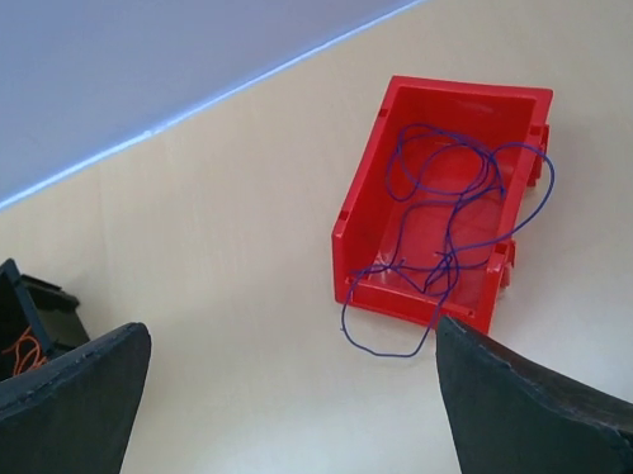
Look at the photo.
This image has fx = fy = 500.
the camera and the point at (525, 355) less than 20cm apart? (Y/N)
N
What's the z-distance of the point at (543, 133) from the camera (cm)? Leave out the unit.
35.0
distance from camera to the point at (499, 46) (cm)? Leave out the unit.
48.0
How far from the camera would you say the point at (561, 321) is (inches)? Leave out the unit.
14.5
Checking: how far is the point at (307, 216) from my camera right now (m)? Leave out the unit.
0.477
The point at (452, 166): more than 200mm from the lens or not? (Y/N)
Y
